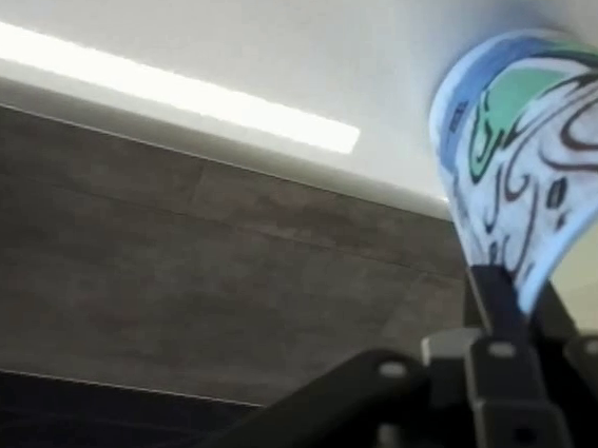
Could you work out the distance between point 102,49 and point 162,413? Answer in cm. 150.2 centimetres
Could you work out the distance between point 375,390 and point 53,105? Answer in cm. 16.2 centimetres
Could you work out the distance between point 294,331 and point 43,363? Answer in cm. 47.9 centimetres
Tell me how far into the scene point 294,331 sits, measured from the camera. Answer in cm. 155.2 centimetres
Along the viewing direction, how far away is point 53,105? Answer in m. 0.237 metres
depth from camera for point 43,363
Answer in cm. 151.0 centimetres
